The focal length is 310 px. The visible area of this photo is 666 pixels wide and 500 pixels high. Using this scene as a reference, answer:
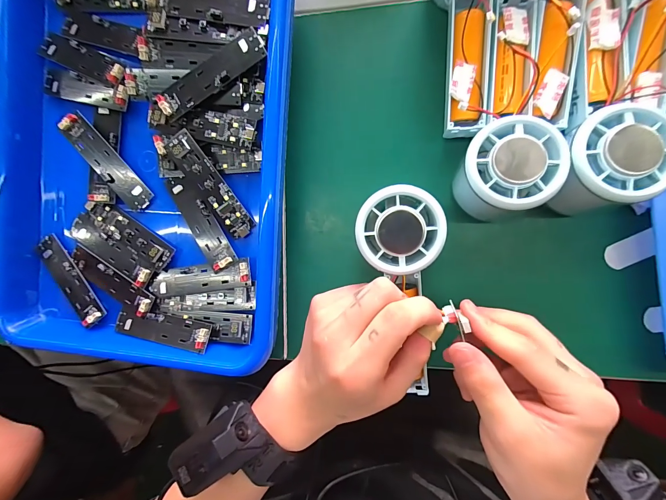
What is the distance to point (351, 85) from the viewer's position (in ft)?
0.85

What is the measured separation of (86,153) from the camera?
0.27m

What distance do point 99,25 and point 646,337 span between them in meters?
0.50

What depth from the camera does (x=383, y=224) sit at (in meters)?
0.20

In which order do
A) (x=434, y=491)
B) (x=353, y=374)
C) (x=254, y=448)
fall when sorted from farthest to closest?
(x=434, y=491) > (x=254, y=448) > (x=353, y=374)

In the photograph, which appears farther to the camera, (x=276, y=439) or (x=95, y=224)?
(x=95, y=224)

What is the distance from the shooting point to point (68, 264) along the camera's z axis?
27.8cm

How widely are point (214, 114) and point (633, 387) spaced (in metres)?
1.03

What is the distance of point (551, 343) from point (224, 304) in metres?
0.23

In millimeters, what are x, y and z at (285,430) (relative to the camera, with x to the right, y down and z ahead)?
(-34, 129, 224)

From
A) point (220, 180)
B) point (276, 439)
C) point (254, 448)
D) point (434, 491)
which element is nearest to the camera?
point (254, 448)

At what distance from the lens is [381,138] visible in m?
0.26

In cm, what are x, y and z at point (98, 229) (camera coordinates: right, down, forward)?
(-20.5, -1.8, 27.3)

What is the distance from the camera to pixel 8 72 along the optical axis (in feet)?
0.87

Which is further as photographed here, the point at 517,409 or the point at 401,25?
the point at 401,25

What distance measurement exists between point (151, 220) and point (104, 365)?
34.6 cm

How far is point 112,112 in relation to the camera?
0.27m

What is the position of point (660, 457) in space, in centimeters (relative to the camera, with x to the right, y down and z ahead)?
(94.4, 59.8, 90.0)

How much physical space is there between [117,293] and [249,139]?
0.582 ft

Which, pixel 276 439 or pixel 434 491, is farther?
pixel 434 491

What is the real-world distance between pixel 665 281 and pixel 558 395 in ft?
0.39

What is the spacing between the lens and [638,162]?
17.6cm

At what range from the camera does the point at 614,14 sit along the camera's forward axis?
7.92 inches
